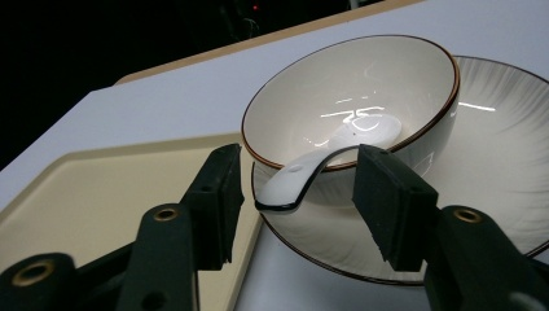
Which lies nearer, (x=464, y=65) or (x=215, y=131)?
(x=464, y=65)

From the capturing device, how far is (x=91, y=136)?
44.6 centimetres

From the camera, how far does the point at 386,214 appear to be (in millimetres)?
79

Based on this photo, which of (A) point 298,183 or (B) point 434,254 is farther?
(A) point 298,183

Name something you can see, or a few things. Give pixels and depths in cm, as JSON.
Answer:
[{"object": "ceramic spoon", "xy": [324, 163], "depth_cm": 10.5}, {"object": "bowl", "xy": [363, 97], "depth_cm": 18.7}]

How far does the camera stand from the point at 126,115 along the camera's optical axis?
451 mm

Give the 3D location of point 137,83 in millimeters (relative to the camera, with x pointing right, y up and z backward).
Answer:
(-261, 140, -539)

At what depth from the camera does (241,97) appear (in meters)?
0.35

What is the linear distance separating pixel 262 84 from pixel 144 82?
0.30 meters

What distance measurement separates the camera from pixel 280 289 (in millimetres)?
163

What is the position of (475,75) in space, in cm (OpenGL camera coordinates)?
(13.2, 5.3, -18.2)

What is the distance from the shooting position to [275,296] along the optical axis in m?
0.16

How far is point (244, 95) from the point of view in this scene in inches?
13.83

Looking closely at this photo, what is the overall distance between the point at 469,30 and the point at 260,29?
1588 mm

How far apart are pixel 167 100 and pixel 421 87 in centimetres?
37.1

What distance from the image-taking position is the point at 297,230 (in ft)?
0.54

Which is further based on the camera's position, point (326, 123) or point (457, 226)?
point (326, 123)

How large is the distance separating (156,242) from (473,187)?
16.9cm
